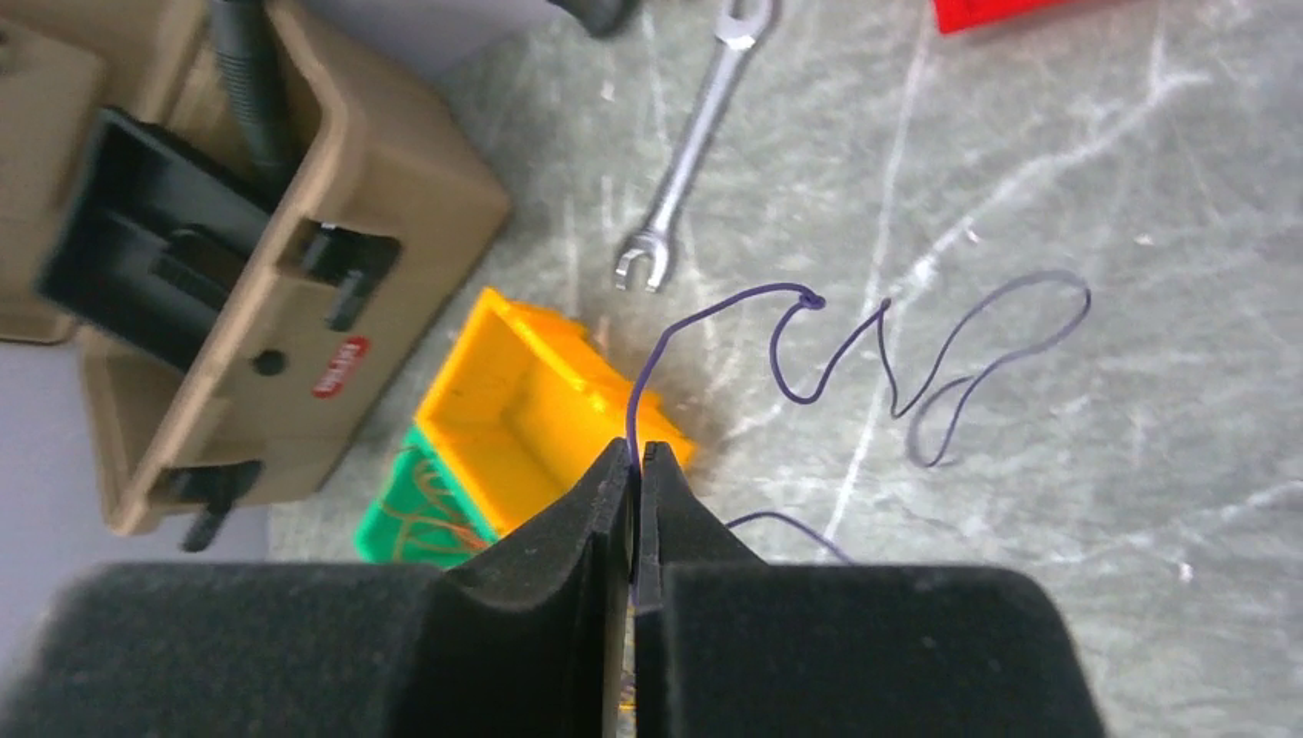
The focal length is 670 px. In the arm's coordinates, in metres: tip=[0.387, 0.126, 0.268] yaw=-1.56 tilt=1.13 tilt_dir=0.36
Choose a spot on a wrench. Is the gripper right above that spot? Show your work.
Wrench: at (692, 154)
Going straight down, the gripper lands at: (939, 456)
Gap right in the image: about -0.153 m
Gap up in the image: about 0.213 m
Image right, in the arm's axes = (cos(yaw), sin(yaw)) = (cos(-1.56), sin(-1.56)) = (0.011, -1.000)
Image up, in the arm's axes = (-sin(yaw), cos(yaw)) = (1.000, 0.011)
Move = gap right * image right + gap up * image up = -0.153 * (0.011, -1.000) + 0.213 * (1.000, 0.011) = (0.211, 0.155) m
Target = tip + move = (0.387, 0.126) + (0.211, 0.155) = (0.598, 0.281) m
Length of the move = sqrt(0.211^2 + 0.155^2) = 0.262 m
Lined up (within 0.02 m)? 0.262 >= 0.02, so no
